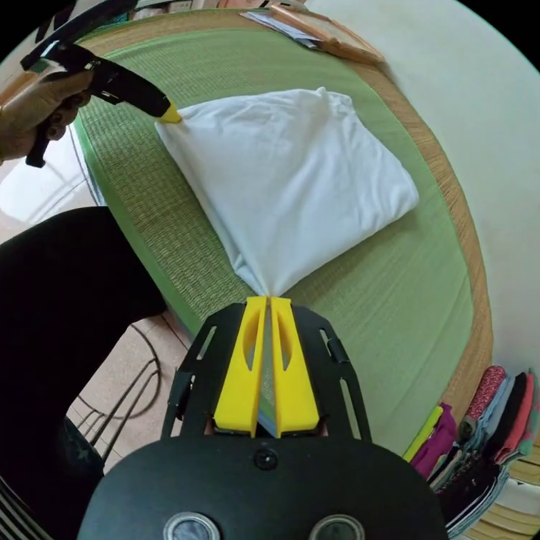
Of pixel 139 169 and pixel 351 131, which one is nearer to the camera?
pixel 139 169

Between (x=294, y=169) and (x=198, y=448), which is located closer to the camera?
(x=198, y=448)

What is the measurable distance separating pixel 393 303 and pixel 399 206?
22.6 cm

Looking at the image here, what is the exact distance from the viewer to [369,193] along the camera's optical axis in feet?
1.207

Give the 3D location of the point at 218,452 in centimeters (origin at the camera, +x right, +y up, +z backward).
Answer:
(-1.4, -4.8, -3.8)

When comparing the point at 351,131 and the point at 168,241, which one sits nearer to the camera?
the point at 168,241

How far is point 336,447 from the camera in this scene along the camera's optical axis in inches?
1.55

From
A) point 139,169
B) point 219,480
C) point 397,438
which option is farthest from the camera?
point 397,438

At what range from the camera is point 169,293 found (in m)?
0.229

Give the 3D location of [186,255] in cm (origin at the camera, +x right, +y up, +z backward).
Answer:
(-10.6, 2.1, -24.5)

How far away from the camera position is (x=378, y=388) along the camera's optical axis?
1.079 ft

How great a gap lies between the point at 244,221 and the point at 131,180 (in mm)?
173

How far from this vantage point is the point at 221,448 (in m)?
0.039

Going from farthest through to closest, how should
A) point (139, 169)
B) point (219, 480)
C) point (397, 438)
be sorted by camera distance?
point (397, 438) → point (139, 169) → point (219, 480)

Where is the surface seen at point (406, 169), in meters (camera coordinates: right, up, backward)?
(0.387, 0.305, -0.471)

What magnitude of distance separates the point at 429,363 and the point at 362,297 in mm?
347

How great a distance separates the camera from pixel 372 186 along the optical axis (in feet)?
1.233

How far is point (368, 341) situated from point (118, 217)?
449 mm

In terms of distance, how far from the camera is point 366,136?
1.318ft

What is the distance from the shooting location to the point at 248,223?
0.268 m

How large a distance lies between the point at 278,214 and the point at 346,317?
20.0 centimetres

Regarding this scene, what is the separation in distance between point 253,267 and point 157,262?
0.123m

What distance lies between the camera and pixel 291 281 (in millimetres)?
278
